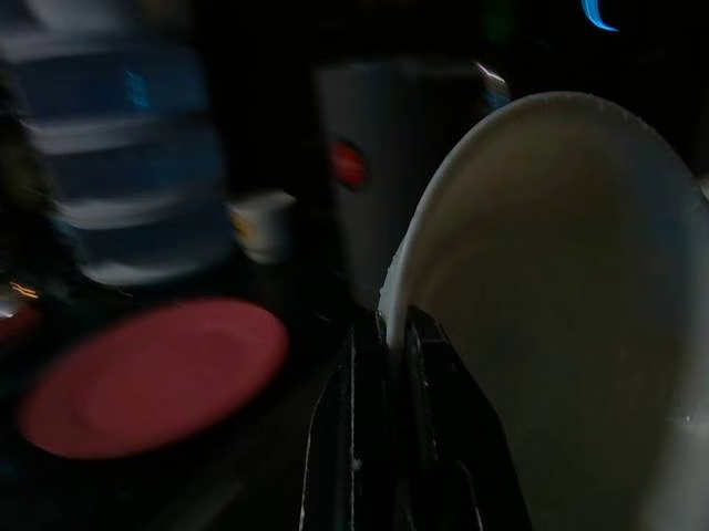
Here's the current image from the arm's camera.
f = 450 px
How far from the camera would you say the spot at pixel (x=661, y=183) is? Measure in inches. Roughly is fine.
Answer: 6 in
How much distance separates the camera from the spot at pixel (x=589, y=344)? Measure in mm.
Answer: 154 mm
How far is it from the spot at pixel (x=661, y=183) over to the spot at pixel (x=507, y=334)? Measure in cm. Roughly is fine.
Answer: 7 cm
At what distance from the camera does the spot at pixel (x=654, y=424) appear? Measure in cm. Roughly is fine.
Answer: 16 cm
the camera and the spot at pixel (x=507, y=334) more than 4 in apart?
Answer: yes
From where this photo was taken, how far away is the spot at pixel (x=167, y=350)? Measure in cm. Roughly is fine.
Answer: 46 cm
